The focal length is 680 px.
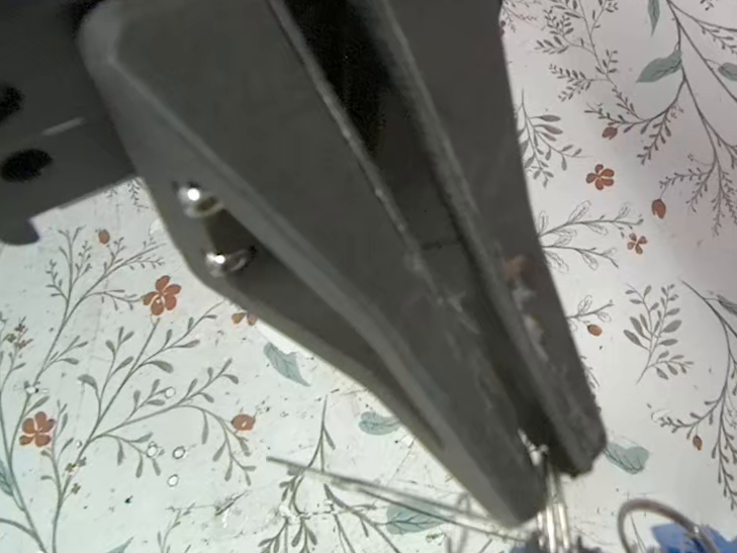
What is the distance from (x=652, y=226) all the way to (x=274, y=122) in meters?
0.33

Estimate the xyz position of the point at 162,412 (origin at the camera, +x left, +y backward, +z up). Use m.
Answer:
(0.093, -0.384, -0.060)

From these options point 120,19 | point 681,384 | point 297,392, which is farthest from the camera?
point 297,392

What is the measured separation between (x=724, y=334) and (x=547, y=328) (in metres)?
0.29

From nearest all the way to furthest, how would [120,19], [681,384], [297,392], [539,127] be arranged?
[120,19], [681,384], [297,392], [539,127]

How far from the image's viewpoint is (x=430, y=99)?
0.09 meters

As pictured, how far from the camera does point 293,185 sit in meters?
0.09

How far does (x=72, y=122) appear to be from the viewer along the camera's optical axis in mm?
105

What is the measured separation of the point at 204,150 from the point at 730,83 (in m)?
0.41

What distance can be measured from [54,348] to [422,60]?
1.173ft

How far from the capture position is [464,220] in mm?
93

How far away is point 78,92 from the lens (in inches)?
3.92

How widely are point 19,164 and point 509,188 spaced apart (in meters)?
0.07

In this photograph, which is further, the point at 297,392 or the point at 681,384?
the point at 297,392

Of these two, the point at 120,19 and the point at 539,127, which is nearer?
the point at 120,19

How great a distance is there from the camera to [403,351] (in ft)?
0.29

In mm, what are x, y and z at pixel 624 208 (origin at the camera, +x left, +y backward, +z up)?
(-149, -374, 37)

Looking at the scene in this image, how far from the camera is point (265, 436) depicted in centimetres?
36.8

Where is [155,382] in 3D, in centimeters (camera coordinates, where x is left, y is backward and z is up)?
(9.8, -39.1, -4.7)

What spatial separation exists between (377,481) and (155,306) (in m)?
0.15

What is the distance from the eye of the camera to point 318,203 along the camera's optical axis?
3.48 inches

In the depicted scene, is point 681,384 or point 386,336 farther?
point 681,384

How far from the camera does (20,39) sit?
0.09 m
